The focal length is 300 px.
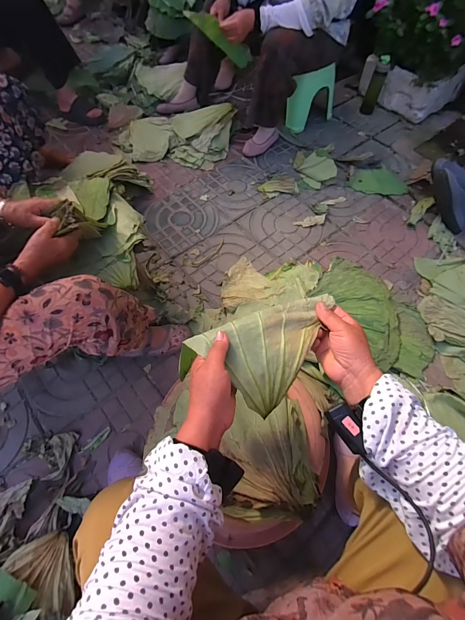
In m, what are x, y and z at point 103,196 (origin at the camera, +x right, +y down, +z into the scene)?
(-0.361, -0.317, 0.850)

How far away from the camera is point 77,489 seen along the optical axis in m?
0.787

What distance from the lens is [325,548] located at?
751 mm

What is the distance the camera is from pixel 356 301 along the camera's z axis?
41.81 inches

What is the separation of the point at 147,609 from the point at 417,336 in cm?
107.6

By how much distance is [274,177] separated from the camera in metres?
1.426

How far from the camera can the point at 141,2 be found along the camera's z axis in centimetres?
198.4

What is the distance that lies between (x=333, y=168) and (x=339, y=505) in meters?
1.301

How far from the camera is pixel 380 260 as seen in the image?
1.215m

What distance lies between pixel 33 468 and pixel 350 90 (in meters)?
2.397

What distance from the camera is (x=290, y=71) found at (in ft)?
3.928

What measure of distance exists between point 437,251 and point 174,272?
3.505ft

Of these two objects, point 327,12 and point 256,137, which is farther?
point 256,137

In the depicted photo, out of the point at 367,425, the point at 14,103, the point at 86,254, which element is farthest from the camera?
the point at 14,103

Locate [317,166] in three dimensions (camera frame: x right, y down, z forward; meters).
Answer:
(0.393, -0.666, 1.417)

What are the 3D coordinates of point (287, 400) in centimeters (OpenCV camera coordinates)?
(13.0, 21.4, 71.7)

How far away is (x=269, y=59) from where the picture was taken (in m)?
1.152

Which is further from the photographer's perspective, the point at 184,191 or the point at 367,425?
the point at 184,191

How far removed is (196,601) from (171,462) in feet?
0.835

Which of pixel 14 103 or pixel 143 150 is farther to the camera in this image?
pixel 143 150

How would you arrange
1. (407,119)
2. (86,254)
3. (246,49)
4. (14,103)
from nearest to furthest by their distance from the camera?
(86,254) → (14,103) → (246,49) → (407,119)

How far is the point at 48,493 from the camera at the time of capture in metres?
0.781

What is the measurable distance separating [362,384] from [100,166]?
138.4 cm
